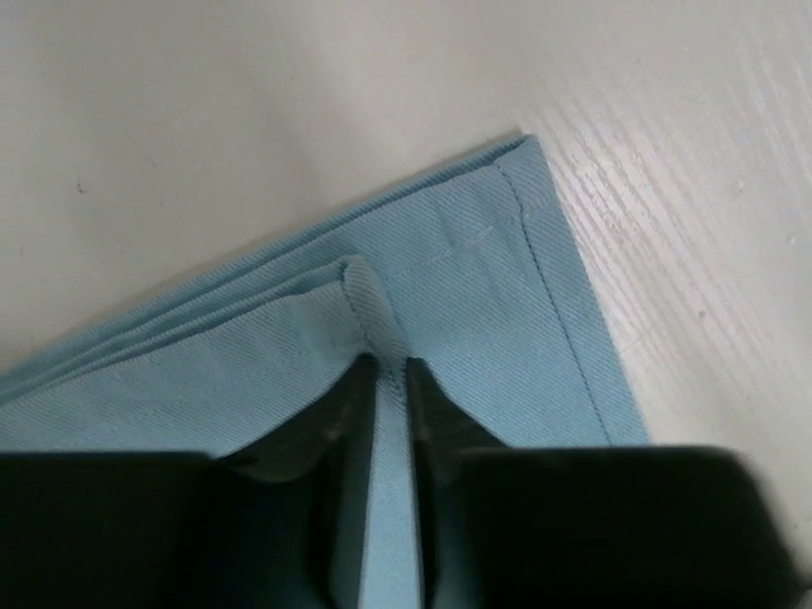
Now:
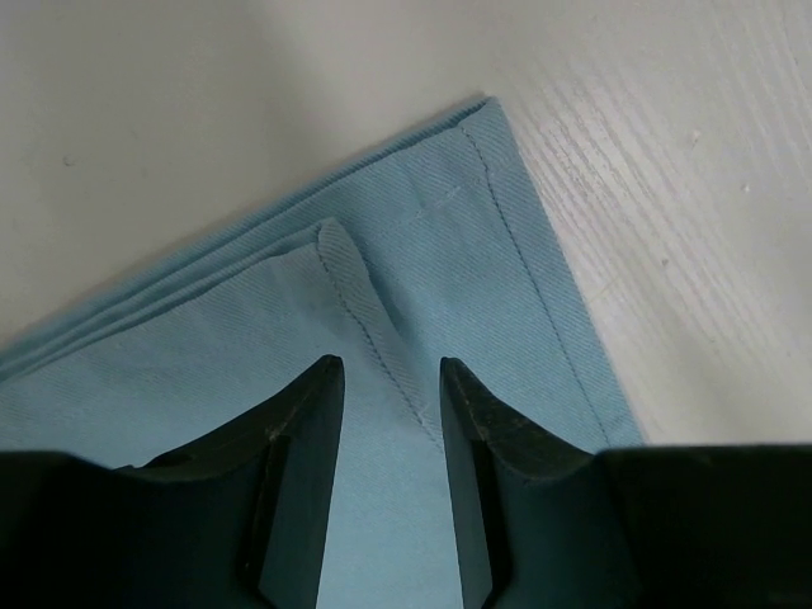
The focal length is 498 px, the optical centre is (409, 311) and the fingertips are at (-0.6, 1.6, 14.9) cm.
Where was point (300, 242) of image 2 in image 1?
[322, 279]
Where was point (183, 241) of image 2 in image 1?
[196, 270]
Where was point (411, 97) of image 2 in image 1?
[445, 131]
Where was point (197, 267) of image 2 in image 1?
[210, 298]
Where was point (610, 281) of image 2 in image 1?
[643, 332]
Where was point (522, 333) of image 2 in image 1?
[548, 380]
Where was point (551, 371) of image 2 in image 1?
[577, 421]
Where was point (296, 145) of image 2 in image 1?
[320, 176]
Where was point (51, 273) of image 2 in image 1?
[56, 298]
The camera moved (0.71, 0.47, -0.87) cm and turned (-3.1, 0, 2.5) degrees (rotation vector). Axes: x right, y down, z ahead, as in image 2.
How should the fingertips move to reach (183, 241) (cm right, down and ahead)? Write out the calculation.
In image 1: (196, 270)
Lens distortion: small
Without the rotation = (196, 270) rotated by (3.1, 0, -2.5) degrees = (193, 252)
Shift in y = 252 - 241 = 11 px
Pixels from centre = 252 - 311 = -59 px
Depth = (focal length × move down - pixels from centre × move ahead) / shift = (498 × 0.47 - (-59) × (-0.87)) / 11 = (234.06 - 51.33) / 11 = 182.73 / 11 = 16.6 cm
Right of the camera = (x - centre x) × depth / focal length = (183 - 409) × 16.6 / 498 = -7.5 cm
Down from the camera = (y - centre y) × depth / focal length = (241 - 311) × 16.6 / 498 = -2.3 cm
Offset = (right, down, depth) - fingertips = (-7.5, -2.3, 16.6) - (-0.6, 1.6, 14.9) = (-6.9, -3.9, 1.7) cm
Between the fingers? no
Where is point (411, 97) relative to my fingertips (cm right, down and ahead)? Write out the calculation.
In image 1: (445, 131)
Lens distortion: small
Without the rotation = (445, 131) rotated by (3.1, 0, -2.5) degrees = (437, 98)
Shift in x = 437 - 411 = 26 px
Pixels from centre = 437 - 409 = 28 px
Depth = (focal length × move right - pixels from centre × move ahead) / shift = (498 × 0.71 - 28 × (-0.87)) / 26 = (353.58 - (-24.36)) / 26 = 377.94 / 26 = 14.5 cm
Right of the camera = (x - centre x) × depth / focal length = (411 - 409) × 14.5 / 498 = 0.1 cm
Down from the camera = (y - centre y) × depth / focal length = (97 - 311) × 14.5 / 498 = -6.2 cm
Offset = (right, down, depth) - fingertips = (0.1, -6.2, 14.5) - (-0.6, 1.6, 14.9) = (0.7, -7.8, -0.4) cm
Between the fingers? no
